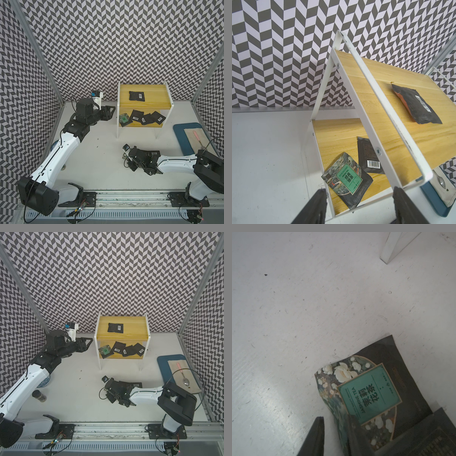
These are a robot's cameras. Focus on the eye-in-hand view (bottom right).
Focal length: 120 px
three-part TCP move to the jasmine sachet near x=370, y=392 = 4cm to the right, 0cm up, 3cm forward.
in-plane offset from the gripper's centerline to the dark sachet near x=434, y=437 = 9cm to the right, 3cm down.
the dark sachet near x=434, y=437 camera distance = 11cm.
